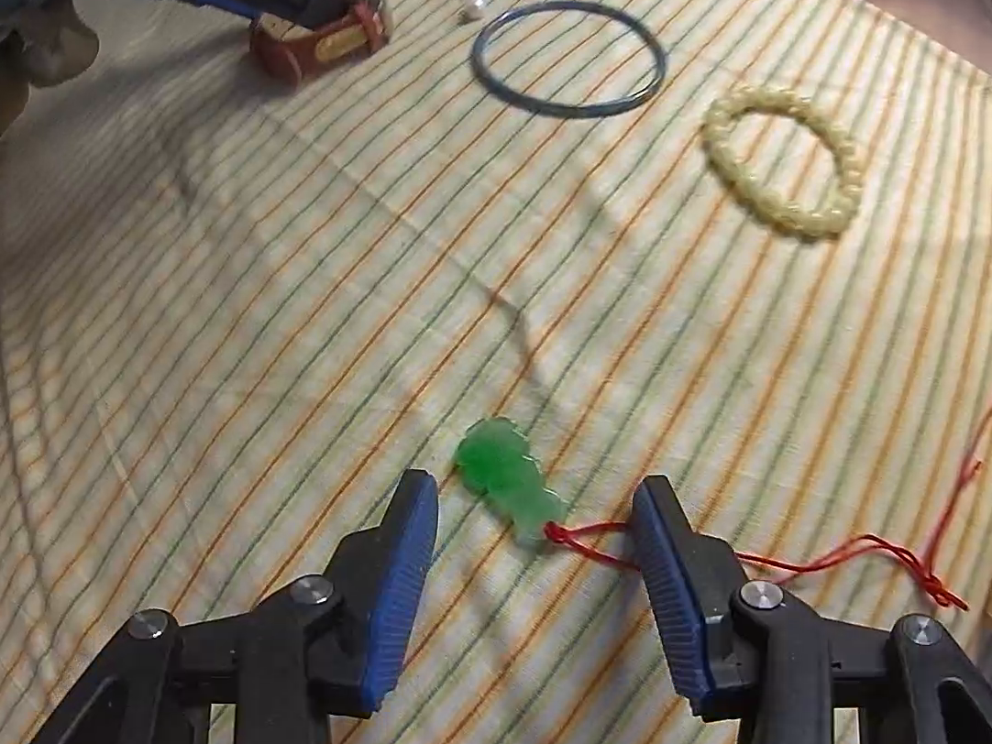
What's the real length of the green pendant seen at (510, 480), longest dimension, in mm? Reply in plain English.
End to end, the green pendant seen at (510, 480) spans about 29 millimeters.
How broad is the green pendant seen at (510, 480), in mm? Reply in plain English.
The span of the green pendant seen at (510, 480) from edge to edge is 16 millimeters.
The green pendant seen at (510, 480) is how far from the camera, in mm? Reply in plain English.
The distance between the lens and the green pendant seen at (510, 480) is 127 millimeters.
